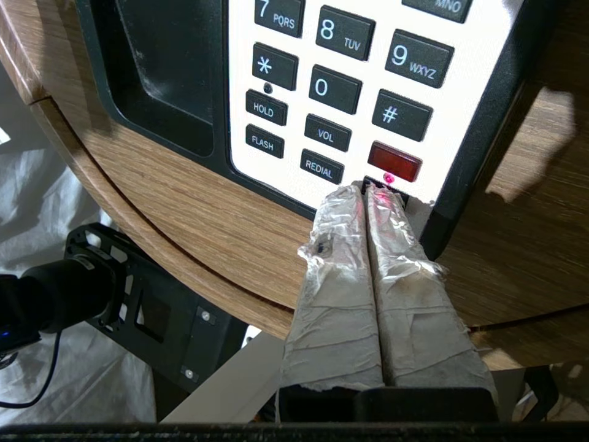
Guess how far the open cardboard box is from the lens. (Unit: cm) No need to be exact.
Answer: I can't spot any open cardboard box.
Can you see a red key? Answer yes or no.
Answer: yes
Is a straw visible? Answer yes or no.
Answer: no
